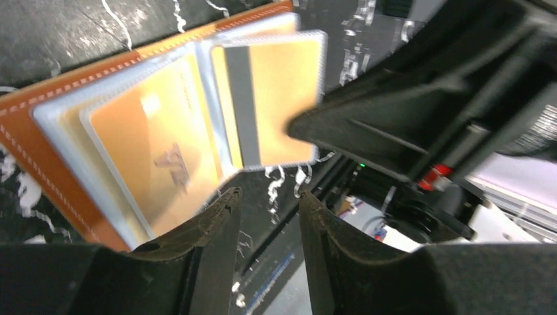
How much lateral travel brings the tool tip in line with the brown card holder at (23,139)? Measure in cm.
left: 8.5 centimeters
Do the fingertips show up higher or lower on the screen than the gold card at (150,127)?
lower
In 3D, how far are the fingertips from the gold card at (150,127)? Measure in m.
0.066 meters
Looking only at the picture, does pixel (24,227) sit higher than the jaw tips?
no
